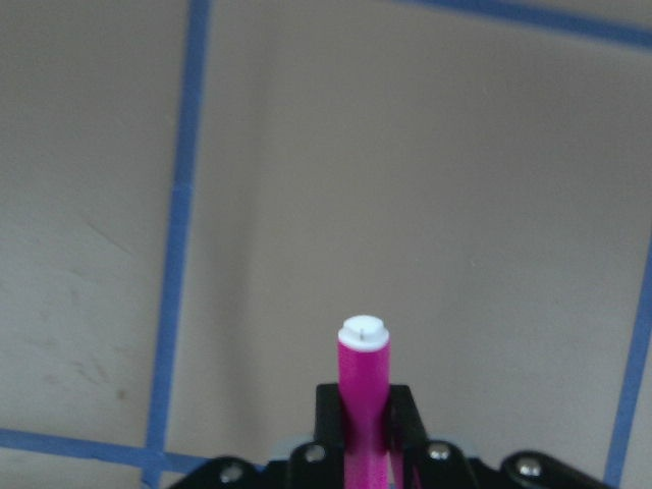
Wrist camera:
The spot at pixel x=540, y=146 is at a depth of 9.0 inches.
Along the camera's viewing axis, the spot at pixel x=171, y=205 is 8.8 inches out.
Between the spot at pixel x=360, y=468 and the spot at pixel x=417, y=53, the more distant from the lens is the spot at pixel x=417, y=53.
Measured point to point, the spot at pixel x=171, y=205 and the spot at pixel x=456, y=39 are 6.1 inches apart.
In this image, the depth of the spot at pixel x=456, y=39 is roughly 8.7 inches.
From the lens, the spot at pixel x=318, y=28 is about 8.6 inches away.
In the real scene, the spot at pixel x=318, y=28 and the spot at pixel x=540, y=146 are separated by 4.7 inches, point to point.
